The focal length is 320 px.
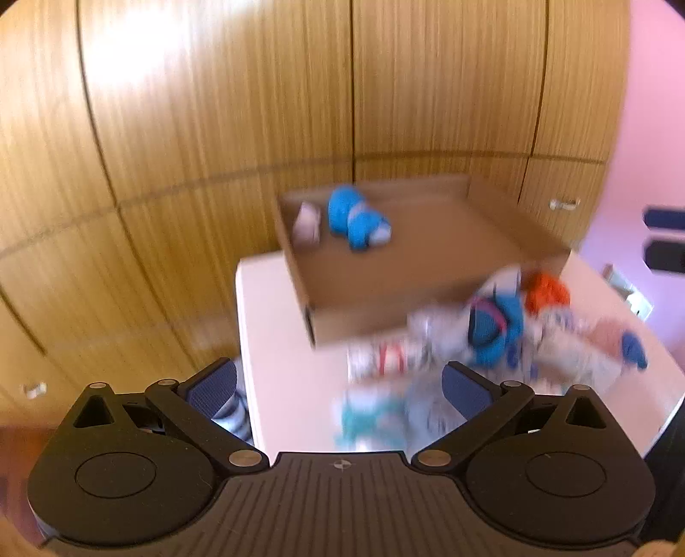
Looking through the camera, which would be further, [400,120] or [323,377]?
[400,120]

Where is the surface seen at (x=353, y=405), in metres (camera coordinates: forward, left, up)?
(0.200, -0.008, -0.078)

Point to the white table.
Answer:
(278,342)

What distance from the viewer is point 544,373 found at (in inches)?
8.31

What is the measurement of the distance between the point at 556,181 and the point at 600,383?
512 mm

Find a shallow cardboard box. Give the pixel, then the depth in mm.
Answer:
[428,274], 341 mm

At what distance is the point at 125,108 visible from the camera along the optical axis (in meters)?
0.274

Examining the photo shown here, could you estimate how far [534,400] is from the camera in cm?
7.8

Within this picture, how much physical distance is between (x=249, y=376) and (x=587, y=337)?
30.7 cm

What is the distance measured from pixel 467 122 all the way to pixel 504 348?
1.163 feet

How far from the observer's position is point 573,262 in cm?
36.2

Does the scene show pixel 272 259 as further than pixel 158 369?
No

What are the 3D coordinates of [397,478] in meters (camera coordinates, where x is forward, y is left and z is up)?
(0.053, -0.011, -0.037)

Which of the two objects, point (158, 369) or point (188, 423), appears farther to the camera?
point (158, 369)

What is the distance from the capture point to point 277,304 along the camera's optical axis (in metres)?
0.321

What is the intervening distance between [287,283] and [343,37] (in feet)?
0.993

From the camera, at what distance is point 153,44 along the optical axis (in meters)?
0.236

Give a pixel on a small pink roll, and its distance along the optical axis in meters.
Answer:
(307, 222), 0.387 meters

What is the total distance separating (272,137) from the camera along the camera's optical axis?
1.199 feet

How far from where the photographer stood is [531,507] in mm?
39
